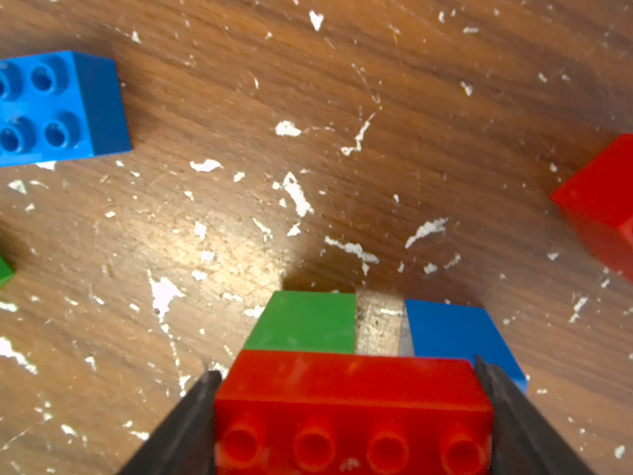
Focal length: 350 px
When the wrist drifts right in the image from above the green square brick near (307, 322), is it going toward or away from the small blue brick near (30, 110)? away from
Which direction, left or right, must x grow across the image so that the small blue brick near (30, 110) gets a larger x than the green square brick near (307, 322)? left
